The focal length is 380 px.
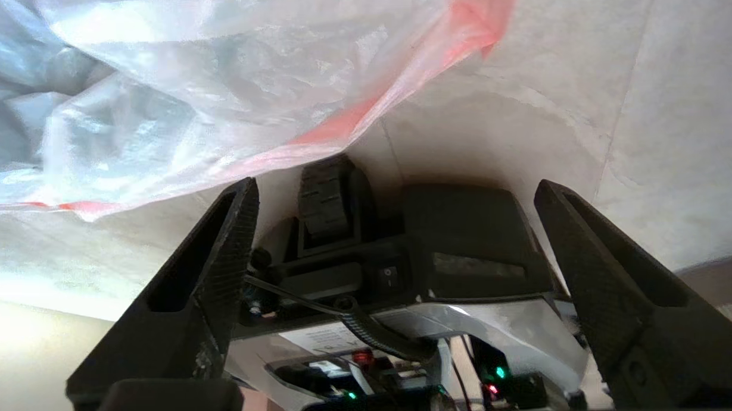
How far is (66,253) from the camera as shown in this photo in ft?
2.271

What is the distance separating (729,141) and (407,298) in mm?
556

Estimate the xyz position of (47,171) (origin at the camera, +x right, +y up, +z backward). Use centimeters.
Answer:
(-11.8, 1.3, -14.1)

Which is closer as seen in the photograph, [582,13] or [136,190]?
[136,190]

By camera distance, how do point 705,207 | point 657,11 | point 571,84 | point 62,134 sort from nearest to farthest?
point 62,134
point 657,11
point 571,84
point 705,207

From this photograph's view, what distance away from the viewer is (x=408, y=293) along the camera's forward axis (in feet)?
1.172

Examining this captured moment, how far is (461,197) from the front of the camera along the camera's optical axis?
53.2cm

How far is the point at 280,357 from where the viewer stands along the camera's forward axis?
45.5 cm

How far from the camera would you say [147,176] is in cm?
13.9

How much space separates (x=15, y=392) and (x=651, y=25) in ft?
4.092

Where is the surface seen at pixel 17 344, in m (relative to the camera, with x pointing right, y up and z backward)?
(-0.742, -0.297, -0.809)

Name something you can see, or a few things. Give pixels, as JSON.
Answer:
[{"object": "bag", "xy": [194, 94]}]

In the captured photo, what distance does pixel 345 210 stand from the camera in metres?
0.454

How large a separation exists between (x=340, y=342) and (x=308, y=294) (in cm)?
7.4

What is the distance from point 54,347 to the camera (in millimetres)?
850

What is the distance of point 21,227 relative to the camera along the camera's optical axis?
0.624 metres

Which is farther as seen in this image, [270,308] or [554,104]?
[554,104]

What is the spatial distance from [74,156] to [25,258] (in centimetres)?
77.0
